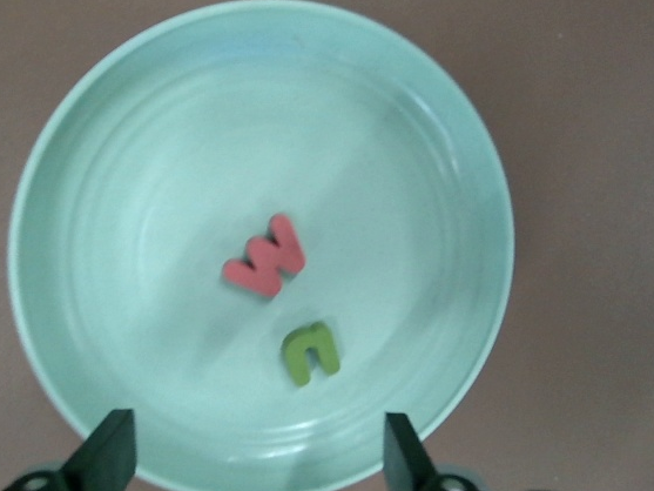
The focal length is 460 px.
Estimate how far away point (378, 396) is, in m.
0.214
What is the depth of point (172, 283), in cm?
18.8
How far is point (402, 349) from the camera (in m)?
0.214
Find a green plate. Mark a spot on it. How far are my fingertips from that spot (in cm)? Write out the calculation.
Where the fingertips would meet: pixel (262, 425), depth ~ 16.4 cm
Green plate: pixel (55, 152), depth ~ 15.7 cm
Forward = object depth - fingertip depth = 15.7 - 16.4 = -0.7 cm
Right of the fingertips ~ -7.2 cm
Down from the fingertips ~ -9.7 cm
Straight-line distance = sqrt(forward**2 + right**2 + down**2) = sqrt((-0.7)**2 + (-7.2)**2 + (-9.7)**2) = 12.1 cm
